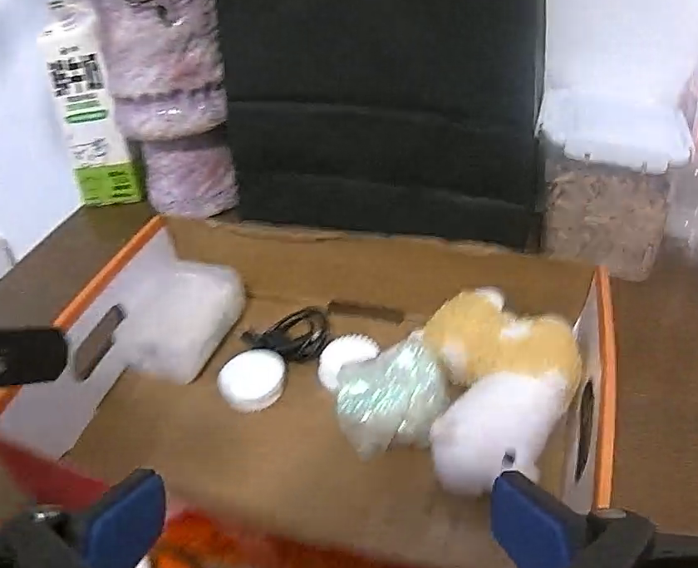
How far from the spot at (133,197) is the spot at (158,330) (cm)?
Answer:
approx. 27.7 centimetres
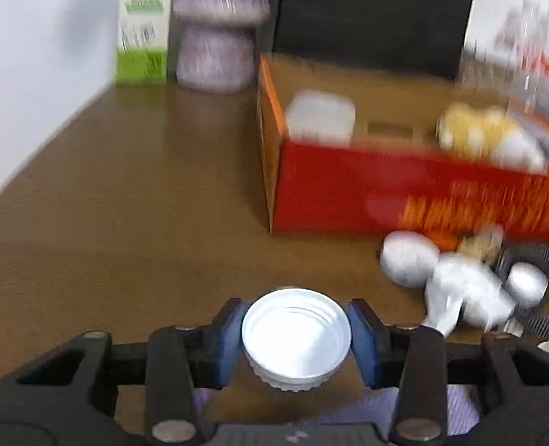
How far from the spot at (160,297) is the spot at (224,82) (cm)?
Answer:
approx. 39.1 centimetres
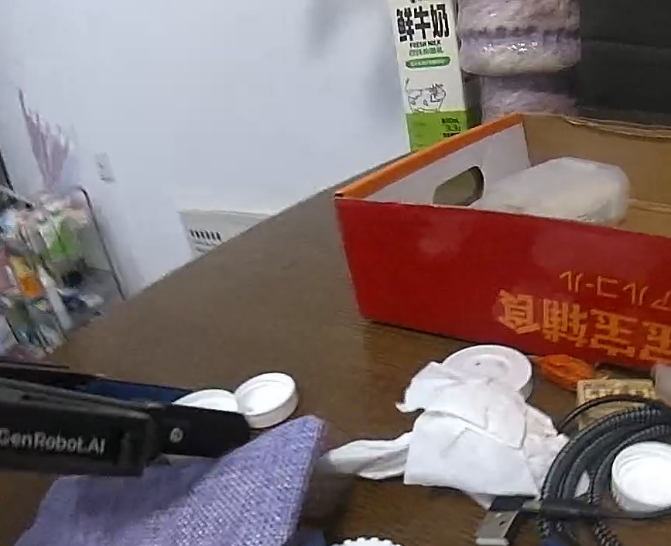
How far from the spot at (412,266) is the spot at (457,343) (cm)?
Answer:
approx. 4.5 centimetres
